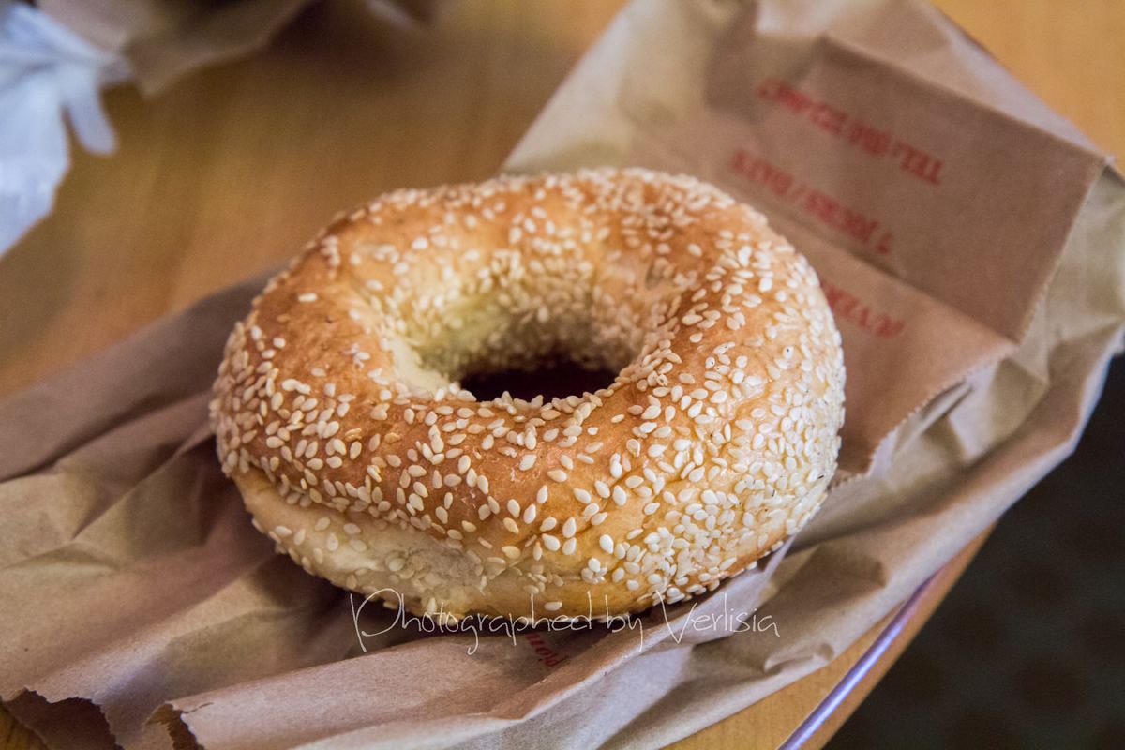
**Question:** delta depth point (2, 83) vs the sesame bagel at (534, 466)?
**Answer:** 3.3 inches.

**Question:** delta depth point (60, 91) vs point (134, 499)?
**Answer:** 2.4 inches.

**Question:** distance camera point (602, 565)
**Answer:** 8.9 inches.

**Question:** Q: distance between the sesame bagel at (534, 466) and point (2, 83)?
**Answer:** 6.5 inches.

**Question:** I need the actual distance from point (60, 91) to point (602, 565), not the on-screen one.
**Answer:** 7.1 inches.

